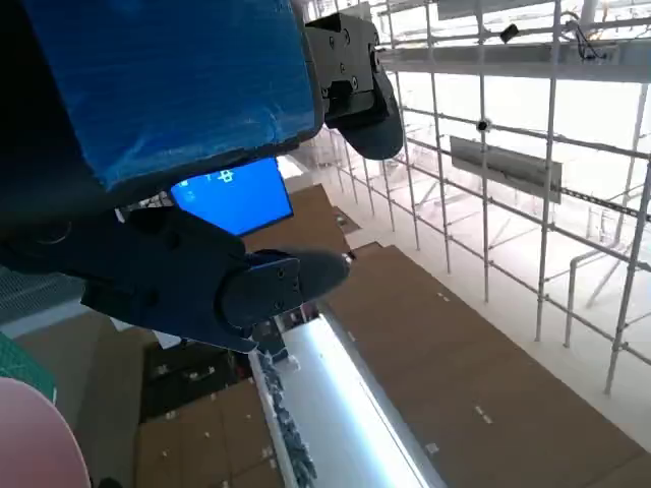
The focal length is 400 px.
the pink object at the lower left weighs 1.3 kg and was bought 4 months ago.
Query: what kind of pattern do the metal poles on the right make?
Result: they cross each other to make a grid.
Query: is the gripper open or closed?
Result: open
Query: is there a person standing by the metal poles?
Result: no, there's nobody standing by the poles.
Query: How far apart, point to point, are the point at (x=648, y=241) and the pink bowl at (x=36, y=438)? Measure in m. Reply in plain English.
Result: That's roughly 3.26 metres.
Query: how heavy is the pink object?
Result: 1.3 kg
